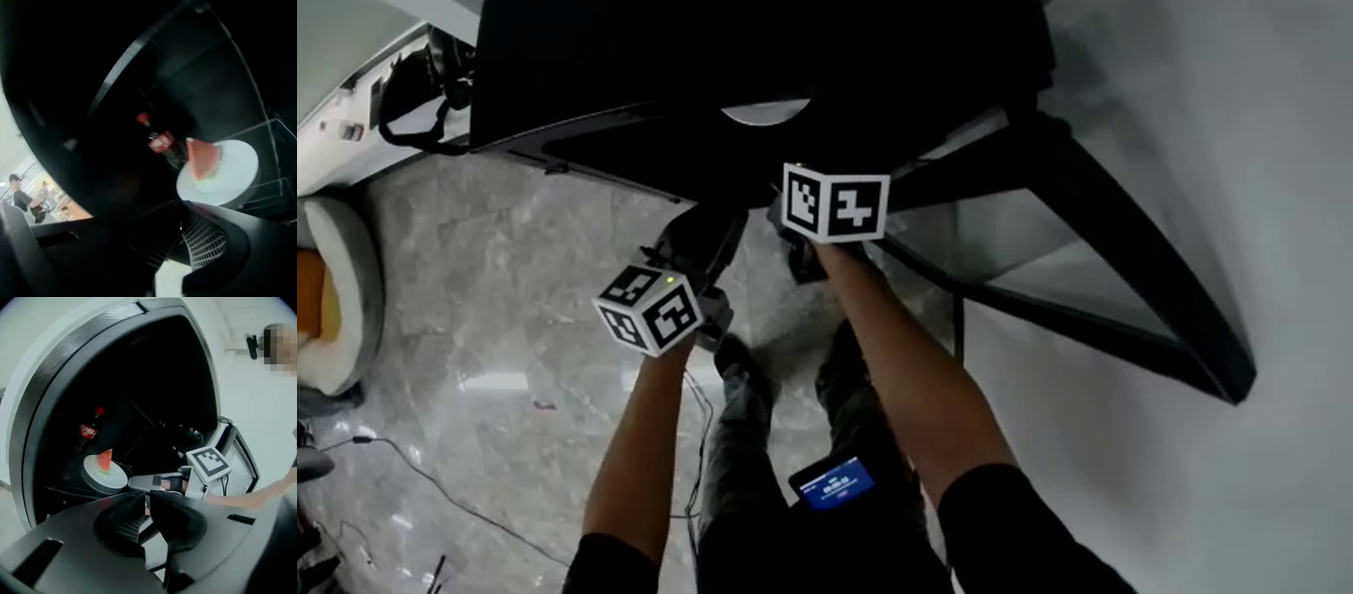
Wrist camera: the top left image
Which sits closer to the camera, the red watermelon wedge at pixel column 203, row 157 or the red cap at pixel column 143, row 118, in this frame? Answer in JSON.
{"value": "red watermelon wedge"}
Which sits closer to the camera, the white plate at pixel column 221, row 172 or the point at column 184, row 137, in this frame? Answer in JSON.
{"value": "white plate at pixel column 221, row 172"}
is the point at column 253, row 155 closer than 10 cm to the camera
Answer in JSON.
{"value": false}
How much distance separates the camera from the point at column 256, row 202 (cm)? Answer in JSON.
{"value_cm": 35.8}
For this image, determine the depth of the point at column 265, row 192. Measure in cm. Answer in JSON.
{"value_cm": 31.6}
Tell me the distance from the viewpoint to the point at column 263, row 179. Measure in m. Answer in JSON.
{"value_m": 0.286}
